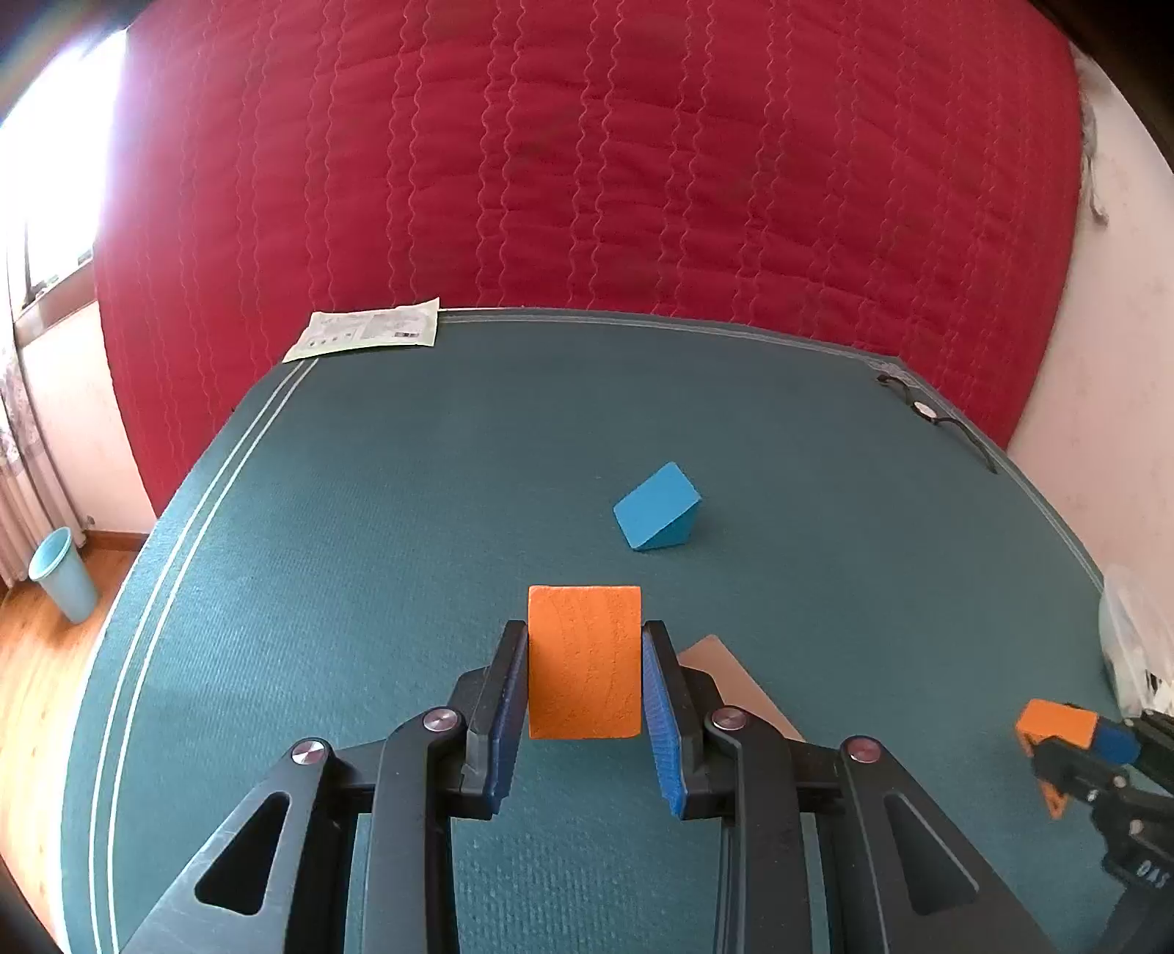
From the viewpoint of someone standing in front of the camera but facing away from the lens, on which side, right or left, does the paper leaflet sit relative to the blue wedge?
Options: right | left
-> left
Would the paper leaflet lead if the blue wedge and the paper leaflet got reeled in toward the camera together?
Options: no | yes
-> no
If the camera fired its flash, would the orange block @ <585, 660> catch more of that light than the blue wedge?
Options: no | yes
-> yes
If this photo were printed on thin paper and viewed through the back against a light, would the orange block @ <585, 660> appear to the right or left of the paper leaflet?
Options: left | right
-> left
